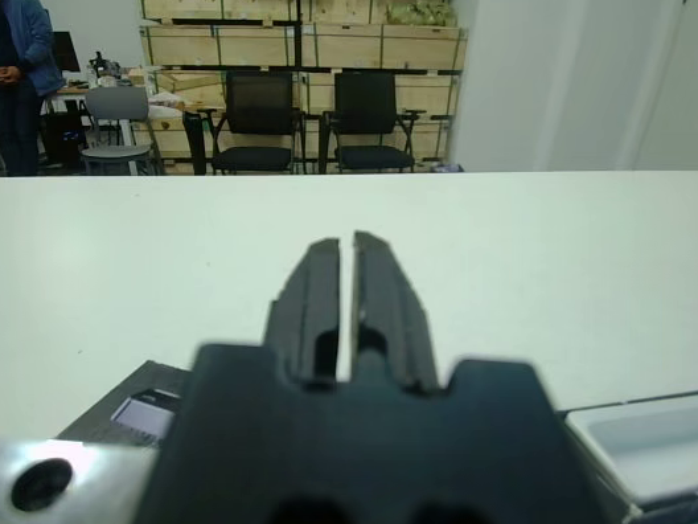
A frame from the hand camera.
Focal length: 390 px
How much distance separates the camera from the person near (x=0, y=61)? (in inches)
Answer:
roughly 79.2 in
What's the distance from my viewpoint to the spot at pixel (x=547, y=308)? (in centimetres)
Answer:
roughly 30.1 cm
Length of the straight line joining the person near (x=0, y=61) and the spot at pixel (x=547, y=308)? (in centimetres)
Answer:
roughly 283.4 cm
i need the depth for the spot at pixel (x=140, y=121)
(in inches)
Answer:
roughly 96.1 in
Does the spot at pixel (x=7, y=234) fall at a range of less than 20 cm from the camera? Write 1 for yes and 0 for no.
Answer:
0
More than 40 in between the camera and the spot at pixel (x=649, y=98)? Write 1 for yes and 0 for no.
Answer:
1
